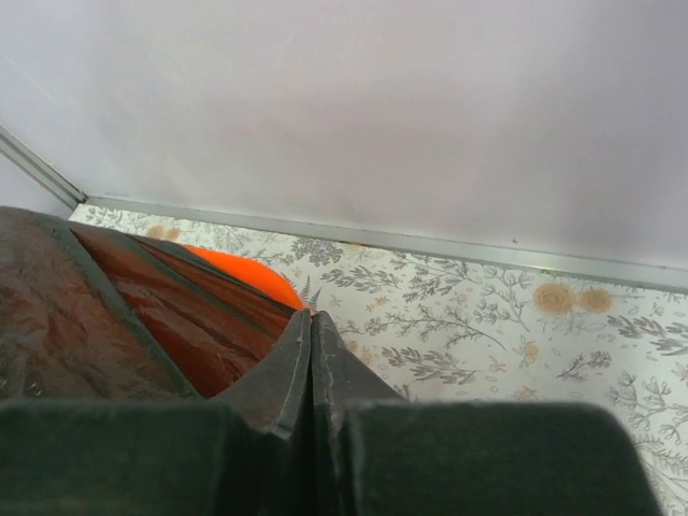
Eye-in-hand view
[request] Report the point-to-point distance between point column 178, row 444 and point column 58, row 147. Report lengths in millimeters.
[reply] 877 millimeters
[request] Report the point-to-point distance between point column 195, row 115 and point column 310, row 53. Report lengths in millimeters.
[reply] 200 millimeters
[request] Report the point-to-point distance between point column 660, row 367 and point column 208, row 86. Report lengths in millimeters.
[reply] 536 millimeters
[request] Would point column 310, row 53 be farther from the viewpoint than point column 195, row 115?
[reply] No
